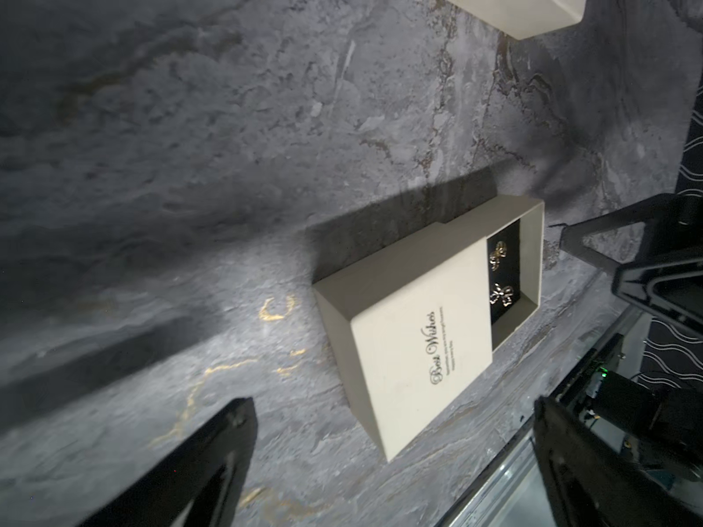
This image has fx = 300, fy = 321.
1. Determine how far the end effector tips are from the earring at column 502, row 295.
4.8 in
